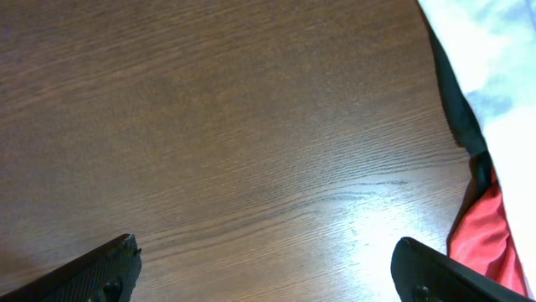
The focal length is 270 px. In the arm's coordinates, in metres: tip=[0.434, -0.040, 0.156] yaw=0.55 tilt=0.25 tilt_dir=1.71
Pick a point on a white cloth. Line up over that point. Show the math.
White cloth: at (502, 68)
Going straight down, the gripper lands at: (248, 152)
Offset right in the image ≈ 0.215 m
Offset up in the image ≈ 0.078 m
Image right, in the arm's axes = (cos(yaw), sin(yaw)) = (cos(0.55), sin(0.55)) = (0.853, 0.523)
Image up, in the arm's axes = (-sin(yaw), cos(yaw)) = (-0.523, 0.853)
Move = offset right * image right + offset up * image up = 0.215 * (0.853, 0.523) + 0.078 * (-0.523, 0.853) = (0.143, 0.179) m
Target = tip + move = (0.434, -0.040) + (0.143, 0.179) = (0.577, 0.139) m
Distance to move = sqrt(0.143^2 + 0.179^2) = 0.229 m
Lined up before the move (within 0.02 m)? 0.229 >= 0.02, so no
